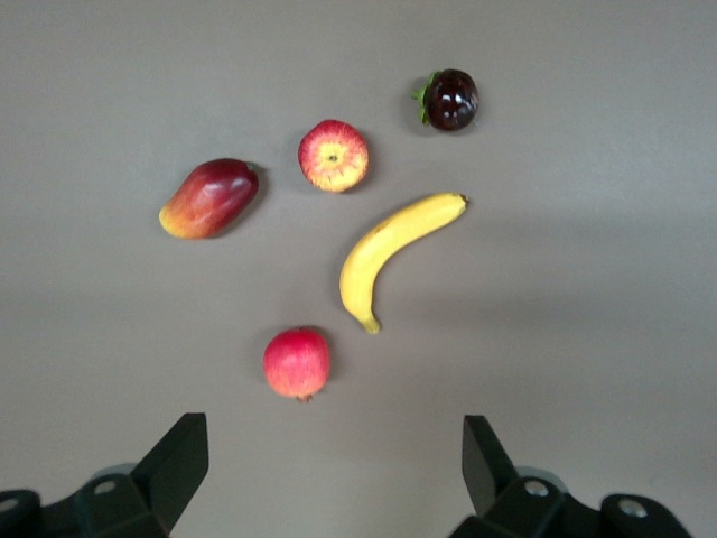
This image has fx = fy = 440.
Input: If the plain red round fruit located at (297, 359) were pulled directly toward the banana located at (427, 215), would it move to the right or left in the image?
Output: right
Input: Is the list [the plain red round fruit located at (297, 359), the banana located at (427, 215)] already sorted by image x from smallest to largest, with x growing rightward?
Output: yes
